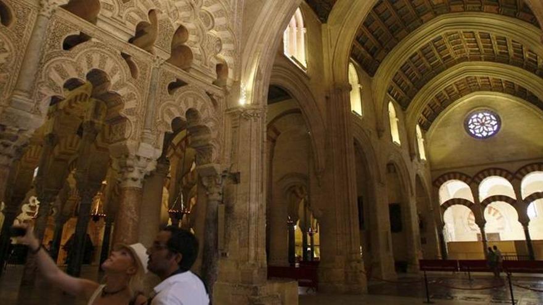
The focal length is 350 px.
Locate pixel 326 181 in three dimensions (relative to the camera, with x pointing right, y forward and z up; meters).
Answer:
(1.85, 11.59, -0.97)

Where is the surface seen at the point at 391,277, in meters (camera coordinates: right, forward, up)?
(5.09, 14.64, -5.31)

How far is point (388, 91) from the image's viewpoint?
770 inches

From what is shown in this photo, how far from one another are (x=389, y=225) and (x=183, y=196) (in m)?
9.42

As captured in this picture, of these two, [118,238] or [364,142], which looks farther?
[364,142]

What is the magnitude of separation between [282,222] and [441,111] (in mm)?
16871

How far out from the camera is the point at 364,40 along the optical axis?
1582 centimetres

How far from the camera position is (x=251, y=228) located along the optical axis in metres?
6.42

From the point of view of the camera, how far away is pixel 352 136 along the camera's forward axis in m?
12.3

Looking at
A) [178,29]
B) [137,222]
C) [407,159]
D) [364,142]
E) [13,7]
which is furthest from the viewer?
[407,159]

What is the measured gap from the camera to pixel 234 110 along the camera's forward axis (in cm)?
692

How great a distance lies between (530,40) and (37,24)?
17263 mm

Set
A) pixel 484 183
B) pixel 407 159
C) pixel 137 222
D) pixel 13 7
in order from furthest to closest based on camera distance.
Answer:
pixel 484 183, pixel 407 159, pixel 137 222, pixel 13 7

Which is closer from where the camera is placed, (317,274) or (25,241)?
(25,241)

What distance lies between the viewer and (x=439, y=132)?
2489 cm

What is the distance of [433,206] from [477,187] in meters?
2.96

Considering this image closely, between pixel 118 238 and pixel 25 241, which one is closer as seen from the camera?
pixel 25 241

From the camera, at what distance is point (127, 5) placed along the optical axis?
5.42 metres

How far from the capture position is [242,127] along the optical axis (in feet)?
22.6

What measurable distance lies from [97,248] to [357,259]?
13.9 metres

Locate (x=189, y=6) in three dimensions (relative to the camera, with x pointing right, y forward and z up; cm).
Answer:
(-152, 638, 270)

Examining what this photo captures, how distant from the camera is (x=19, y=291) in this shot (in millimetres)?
7406

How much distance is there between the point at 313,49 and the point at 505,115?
56.4 ft
